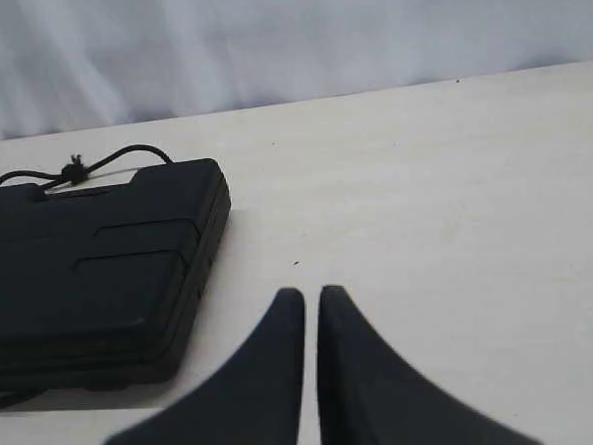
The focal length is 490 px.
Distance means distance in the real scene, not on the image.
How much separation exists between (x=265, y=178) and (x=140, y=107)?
302mm

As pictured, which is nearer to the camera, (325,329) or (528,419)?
(325,329)

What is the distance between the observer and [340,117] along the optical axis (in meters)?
0.649

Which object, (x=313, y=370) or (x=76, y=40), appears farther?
(x=76, y=40)

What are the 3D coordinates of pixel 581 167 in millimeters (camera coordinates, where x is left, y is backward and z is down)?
(-268, -465, -52)

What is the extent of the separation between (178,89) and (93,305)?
18.41 inches

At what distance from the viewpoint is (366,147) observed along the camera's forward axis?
56.7cm

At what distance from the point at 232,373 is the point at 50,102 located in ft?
2.550

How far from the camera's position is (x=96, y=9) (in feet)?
2.131

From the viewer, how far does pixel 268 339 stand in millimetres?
89

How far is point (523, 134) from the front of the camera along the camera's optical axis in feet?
1.750

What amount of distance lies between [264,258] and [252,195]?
0.110 m

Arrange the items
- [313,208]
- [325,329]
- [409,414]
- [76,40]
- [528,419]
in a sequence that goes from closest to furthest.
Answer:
[409,414] → [325,329] → [528,419] → [313,208] → [76,40]

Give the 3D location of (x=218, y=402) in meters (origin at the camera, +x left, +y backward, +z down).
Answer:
(0.011, -0.068, 0.024)

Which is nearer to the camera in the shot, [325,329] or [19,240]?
[325,329]

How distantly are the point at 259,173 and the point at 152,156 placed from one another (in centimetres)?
16.8

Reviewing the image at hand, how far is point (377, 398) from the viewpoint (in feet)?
0.227

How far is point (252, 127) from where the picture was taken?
0.668 meters

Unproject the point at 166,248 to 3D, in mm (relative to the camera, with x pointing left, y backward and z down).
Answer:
(95, -359, 19)

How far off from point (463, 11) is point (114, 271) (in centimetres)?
54.3

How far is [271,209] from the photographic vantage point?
1.620ft

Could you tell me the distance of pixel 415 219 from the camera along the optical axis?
442 millimetres

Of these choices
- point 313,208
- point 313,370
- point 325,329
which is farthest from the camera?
point 313,208
